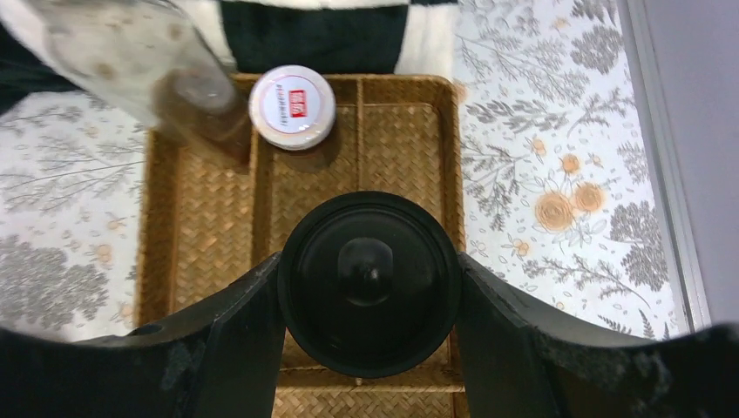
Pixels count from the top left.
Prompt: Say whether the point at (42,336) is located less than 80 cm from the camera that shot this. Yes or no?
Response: Yes.

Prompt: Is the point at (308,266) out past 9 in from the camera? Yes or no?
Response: No.

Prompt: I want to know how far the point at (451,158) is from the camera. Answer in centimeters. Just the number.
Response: 32.9

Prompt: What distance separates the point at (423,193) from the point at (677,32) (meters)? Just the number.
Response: 0.370

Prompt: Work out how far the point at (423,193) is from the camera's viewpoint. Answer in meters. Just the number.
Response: 0.365

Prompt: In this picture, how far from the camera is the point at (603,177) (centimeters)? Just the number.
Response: 38.9

